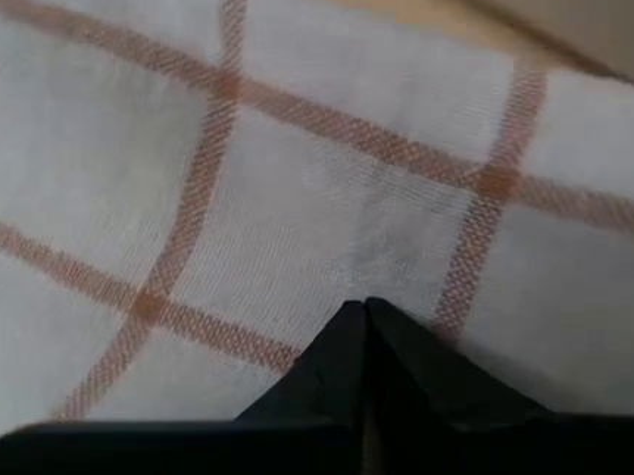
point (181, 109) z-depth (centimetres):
11.6
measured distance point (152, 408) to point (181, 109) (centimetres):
6.9
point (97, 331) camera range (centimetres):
11.0
